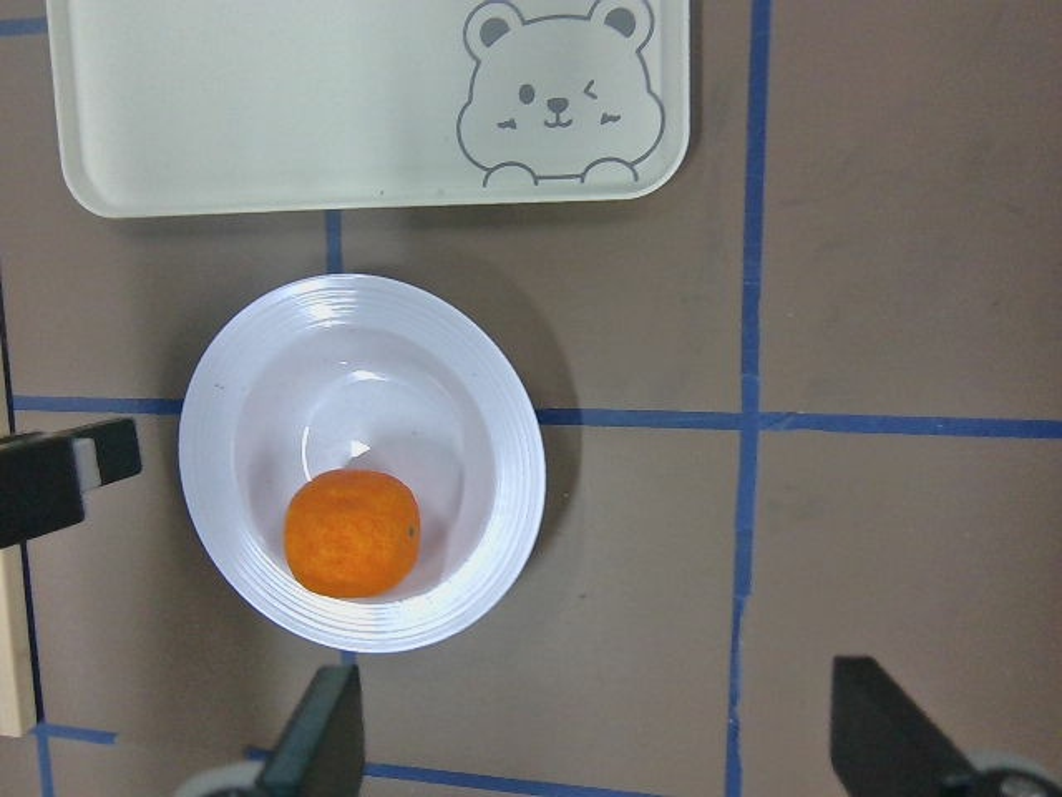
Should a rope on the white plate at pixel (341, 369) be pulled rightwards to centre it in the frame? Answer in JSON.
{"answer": "yes"}
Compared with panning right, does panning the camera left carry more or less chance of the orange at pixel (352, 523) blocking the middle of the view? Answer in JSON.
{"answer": "more"}
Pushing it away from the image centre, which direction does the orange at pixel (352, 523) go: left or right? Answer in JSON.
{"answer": "left"}
